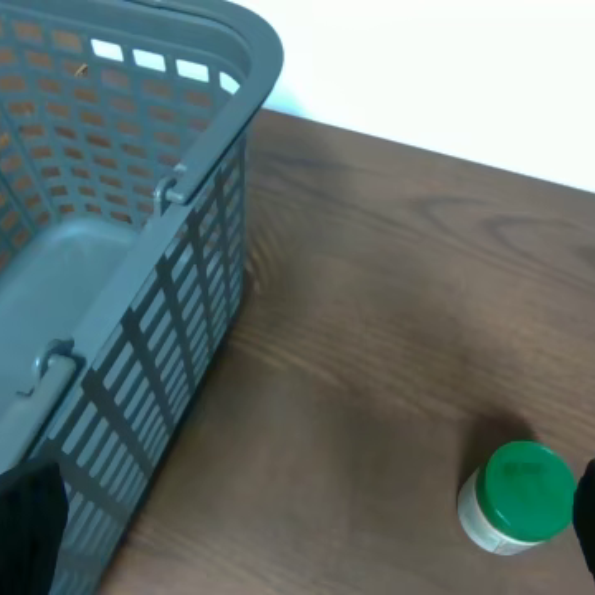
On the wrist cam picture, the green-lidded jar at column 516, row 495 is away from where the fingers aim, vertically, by 8.5 inches down.
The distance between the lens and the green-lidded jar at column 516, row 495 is 14.7 inches.
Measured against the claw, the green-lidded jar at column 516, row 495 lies right.
